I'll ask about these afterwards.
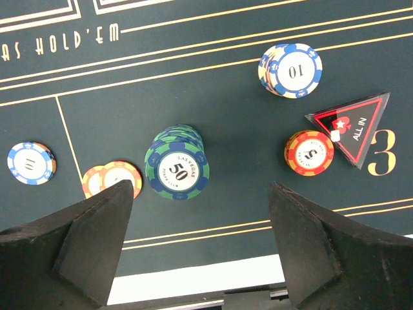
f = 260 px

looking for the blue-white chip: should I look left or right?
left
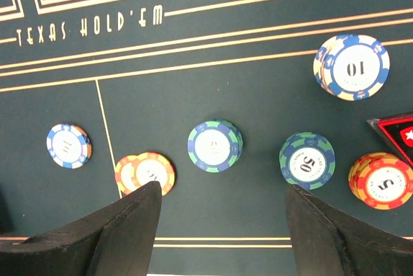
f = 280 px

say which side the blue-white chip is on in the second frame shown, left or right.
left
